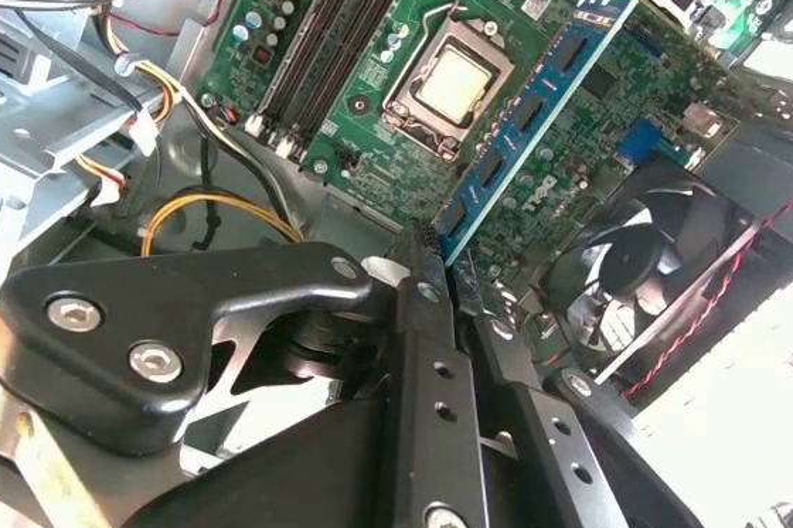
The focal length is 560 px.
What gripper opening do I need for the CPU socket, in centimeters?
Just about 4.9cm.

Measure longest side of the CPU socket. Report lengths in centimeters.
Best guess, 6.9cm.

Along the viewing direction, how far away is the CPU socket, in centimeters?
30.2cm.

